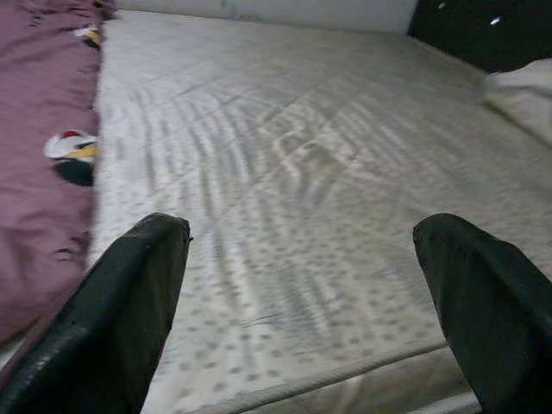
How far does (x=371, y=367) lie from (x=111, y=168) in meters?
0.406

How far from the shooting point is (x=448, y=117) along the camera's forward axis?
0.839 metres

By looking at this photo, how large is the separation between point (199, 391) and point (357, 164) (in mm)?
429

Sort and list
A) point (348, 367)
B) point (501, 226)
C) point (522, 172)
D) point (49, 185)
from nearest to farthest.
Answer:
point (348, 367)
point (49, 185)
point (501, 226)
point (522, 172)

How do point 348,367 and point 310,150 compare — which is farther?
point 310,150

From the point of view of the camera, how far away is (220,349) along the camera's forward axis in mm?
303

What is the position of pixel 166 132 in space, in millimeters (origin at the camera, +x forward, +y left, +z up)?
(581, 185, 118)

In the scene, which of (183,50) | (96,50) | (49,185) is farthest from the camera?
(183,50)

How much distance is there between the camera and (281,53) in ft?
3.425

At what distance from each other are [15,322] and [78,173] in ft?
0.676

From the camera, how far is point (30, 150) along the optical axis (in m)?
0.448

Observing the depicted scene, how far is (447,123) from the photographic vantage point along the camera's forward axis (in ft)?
2.642

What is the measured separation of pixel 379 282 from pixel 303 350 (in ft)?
0.414

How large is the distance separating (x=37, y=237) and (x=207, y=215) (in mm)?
177

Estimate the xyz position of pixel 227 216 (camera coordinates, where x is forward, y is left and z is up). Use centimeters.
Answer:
(44.0, 6.4, -1.6)

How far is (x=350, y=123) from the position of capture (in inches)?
28.26

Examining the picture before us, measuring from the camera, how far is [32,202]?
36.1 cm

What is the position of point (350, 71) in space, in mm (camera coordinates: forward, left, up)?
(1012, -210, 382)

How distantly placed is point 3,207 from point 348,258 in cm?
37.0

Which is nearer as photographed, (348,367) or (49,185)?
(348,367)

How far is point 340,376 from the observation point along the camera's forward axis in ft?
0.992

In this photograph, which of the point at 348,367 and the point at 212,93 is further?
the point at 212,93

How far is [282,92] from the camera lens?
2.603ft
